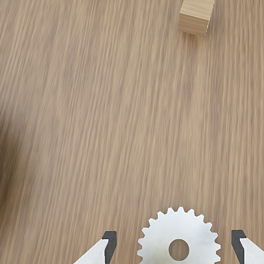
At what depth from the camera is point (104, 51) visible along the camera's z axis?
247 millimetres

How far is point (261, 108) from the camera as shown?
0.222m

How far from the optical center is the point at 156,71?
9.39 inches

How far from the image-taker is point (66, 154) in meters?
0.228

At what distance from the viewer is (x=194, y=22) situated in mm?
229

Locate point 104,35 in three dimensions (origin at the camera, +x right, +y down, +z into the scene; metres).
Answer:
(-0.022, -0.079, 0.251)

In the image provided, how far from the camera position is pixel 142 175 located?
0.219m

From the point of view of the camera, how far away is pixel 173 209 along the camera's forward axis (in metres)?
0.211

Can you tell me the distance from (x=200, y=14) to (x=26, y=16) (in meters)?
0.145

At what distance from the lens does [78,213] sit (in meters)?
0.217

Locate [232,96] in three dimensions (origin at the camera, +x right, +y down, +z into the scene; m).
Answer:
(0.077, -0.027, 0.227)

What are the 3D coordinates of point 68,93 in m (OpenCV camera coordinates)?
(-0.049, -0.030, 0.241)

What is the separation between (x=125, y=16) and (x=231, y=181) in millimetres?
158

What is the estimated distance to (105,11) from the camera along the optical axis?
0.257 m
